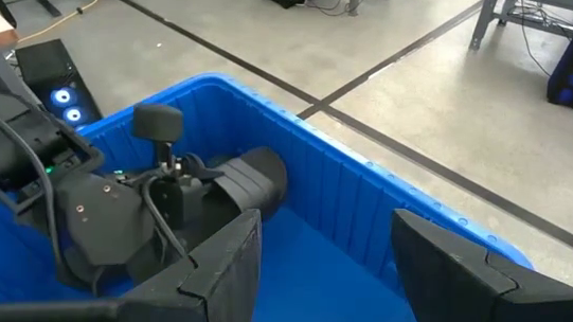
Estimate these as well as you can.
the black slide near (x=252, y=182) vs the surface at (x=103, y=207) nearer camera ... the surface at (x=103, y=207)
closer: the surface at (x=33, y=18) or the surface at (x=534, y=222) ... the surface at (x=534, y=222)
real distance the surface at (x=168, y=185) to the black slide near (x=252, y=182) ... 15.9 centimeters
range to the surface at (x=395, y=272) ... 49.3 centimeters
the surface at (x=207, y=33) distance from viewpoint ... 316.5 centimeters
